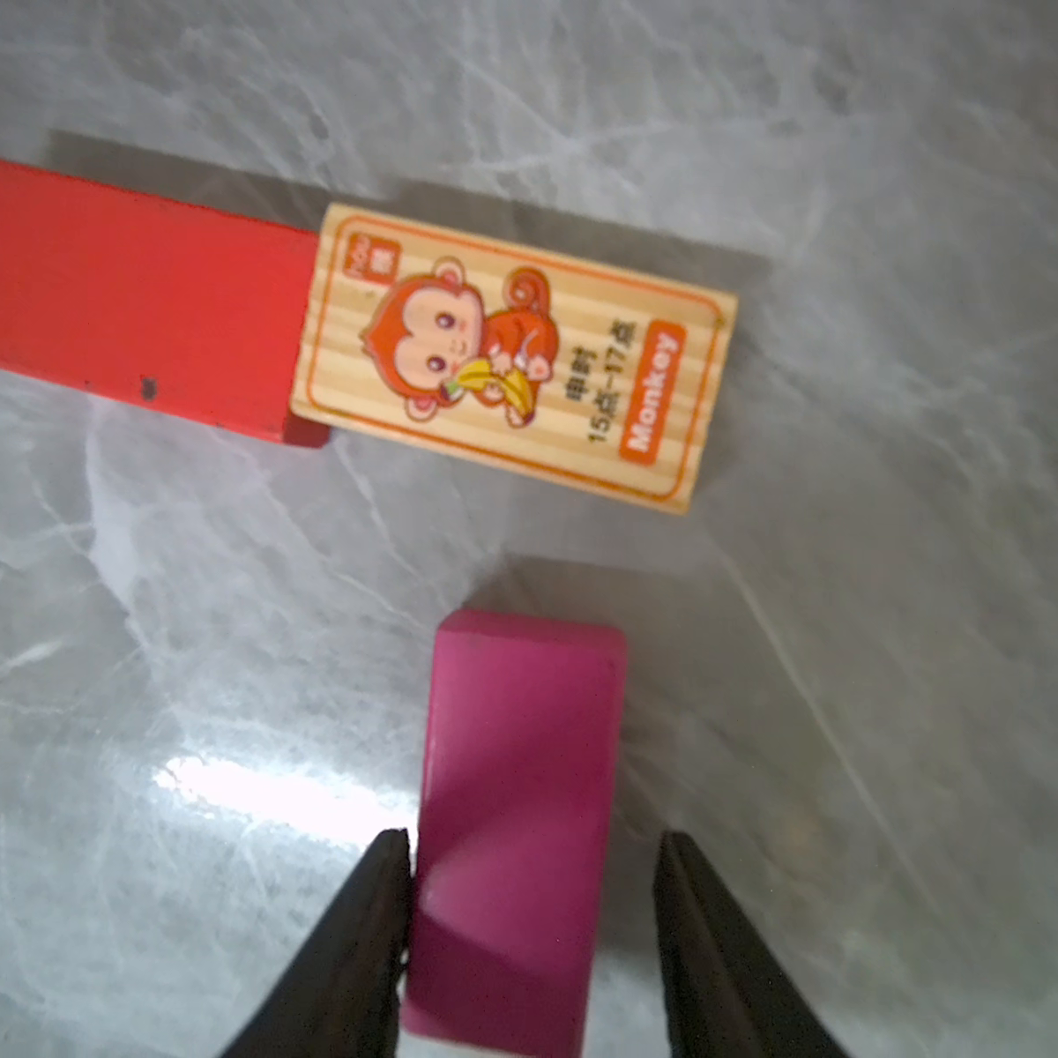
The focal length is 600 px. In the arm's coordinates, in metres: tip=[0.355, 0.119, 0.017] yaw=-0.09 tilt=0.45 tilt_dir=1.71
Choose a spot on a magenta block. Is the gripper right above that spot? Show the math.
Magenta block: pixel (518, 779)
Where the gripper would land: (537, 866)
Gap right in the picture ≈ -0.002 m
Gap up in the picture ≈ 0.018 m
Picture right, in the arm's axes = (cos(yaw), sin(yaw)) = (cos(-0.09), sin(-0.09)) = (0.996, -0.090)
Picture up, in the arm's axes = (-sin(yaw), cos(yaw)) = (0.090, 0.996)
Move = gap right · picture right + gap up · picture up = -0.002 · (0.996, -0.090) + 0.018 · (0.090, 0.996) = (0.000, 0.018) m
Target = tip + move = (0.355, 0.119) + (0.000, 0.018) = (0.355, 0.137) m
Distance to move = √(0.000² + 0.018²) = 0.018 m
Lined up (within 0.02 m)? 0.018 < 0.02, so yes
